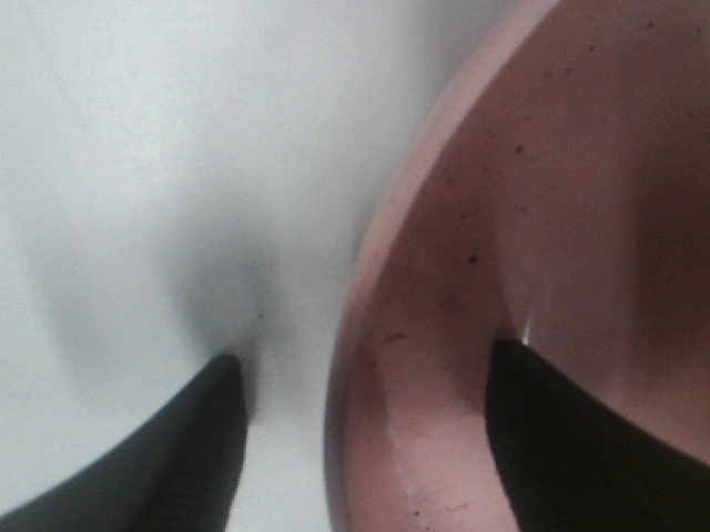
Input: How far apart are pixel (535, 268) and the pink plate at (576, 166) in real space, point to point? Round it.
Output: Around 0.02 m
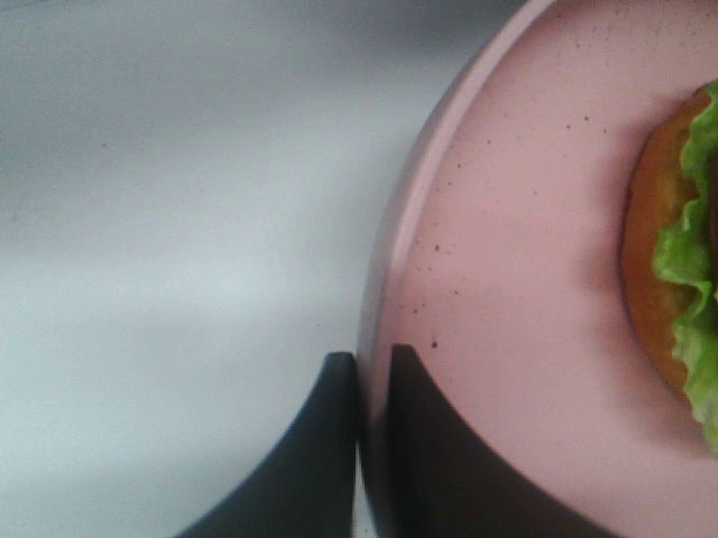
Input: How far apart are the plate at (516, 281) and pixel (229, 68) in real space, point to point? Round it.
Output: Around 0.14 m
